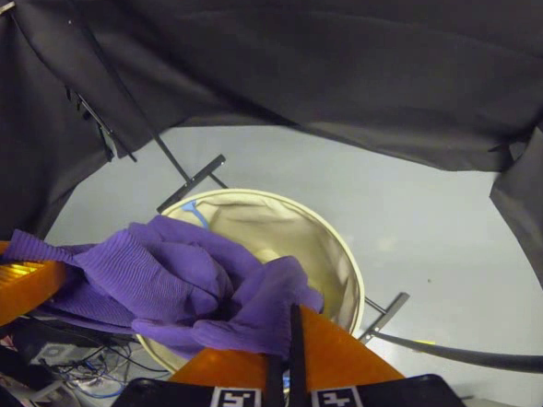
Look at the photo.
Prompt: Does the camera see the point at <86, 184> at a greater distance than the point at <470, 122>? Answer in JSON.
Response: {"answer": true}

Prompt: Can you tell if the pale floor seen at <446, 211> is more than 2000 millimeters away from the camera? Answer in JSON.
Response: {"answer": false}

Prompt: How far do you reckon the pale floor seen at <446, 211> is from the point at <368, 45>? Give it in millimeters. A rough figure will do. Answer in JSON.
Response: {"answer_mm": 762}

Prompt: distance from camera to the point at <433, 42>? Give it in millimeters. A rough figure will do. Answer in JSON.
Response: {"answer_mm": 552}

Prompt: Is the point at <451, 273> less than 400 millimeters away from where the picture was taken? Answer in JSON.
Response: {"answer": false}

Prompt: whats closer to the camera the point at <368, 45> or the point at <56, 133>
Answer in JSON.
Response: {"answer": "point at <368, 45>"}

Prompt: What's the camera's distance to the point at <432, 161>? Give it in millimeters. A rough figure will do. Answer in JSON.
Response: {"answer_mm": 1051}

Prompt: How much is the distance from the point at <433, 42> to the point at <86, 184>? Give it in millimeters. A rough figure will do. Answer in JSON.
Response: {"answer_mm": 1426}

